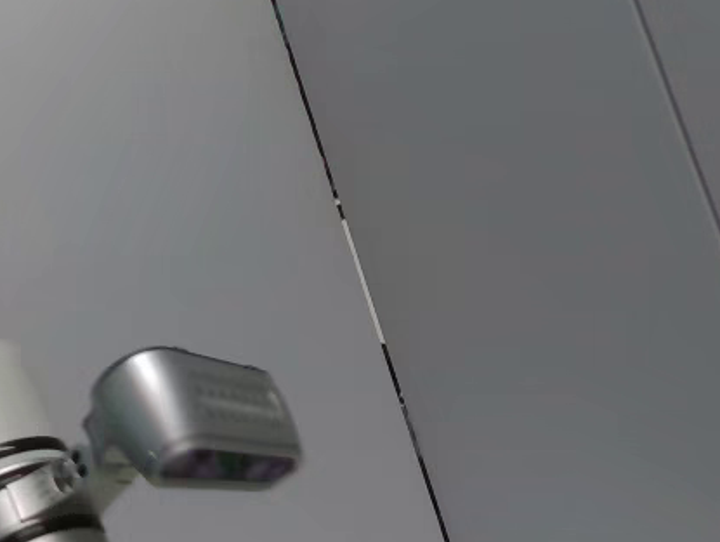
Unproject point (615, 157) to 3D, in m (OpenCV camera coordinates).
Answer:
(0.165, -0.074, 0.678)

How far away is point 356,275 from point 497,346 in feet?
0.628

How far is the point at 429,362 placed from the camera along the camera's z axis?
917 mm

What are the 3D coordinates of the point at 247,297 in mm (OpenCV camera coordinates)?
(-100, 24, 932)

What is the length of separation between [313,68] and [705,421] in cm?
48.1

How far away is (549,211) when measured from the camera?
29.27 inches

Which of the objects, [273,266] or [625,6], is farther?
[273,266]

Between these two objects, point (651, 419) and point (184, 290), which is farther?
point (184, 290)

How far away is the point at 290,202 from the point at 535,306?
0.283 meters

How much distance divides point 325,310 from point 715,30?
467mm

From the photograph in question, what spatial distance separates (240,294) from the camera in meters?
0.930

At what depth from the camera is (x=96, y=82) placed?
0.914m

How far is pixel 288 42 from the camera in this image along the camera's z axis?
0.992 m

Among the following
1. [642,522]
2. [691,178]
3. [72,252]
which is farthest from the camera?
[72,252]

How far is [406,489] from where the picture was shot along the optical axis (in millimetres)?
960

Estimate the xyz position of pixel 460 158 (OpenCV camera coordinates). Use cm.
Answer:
(7.8, -8.7, 81.3)

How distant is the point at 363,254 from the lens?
96.5cm

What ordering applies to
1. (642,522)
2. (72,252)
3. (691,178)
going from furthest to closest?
(72,252) > (642,522) > (691,178)

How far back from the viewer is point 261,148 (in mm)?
963

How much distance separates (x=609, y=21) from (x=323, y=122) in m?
0.368

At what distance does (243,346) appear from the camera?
3.029 ft

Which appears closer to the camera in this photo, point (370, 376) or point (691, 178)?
point (691, 178)

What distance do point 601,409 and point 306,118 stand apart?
0.405 m
